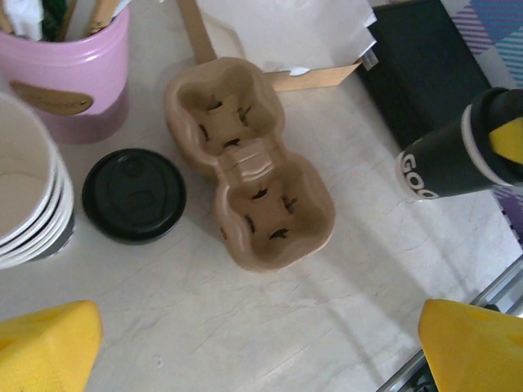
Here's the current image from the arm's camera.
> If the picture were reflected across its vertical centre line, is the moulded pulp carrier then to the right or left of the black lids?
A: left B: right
A: left
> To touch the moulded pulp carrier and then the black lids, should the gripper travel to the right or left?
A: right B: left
B: left
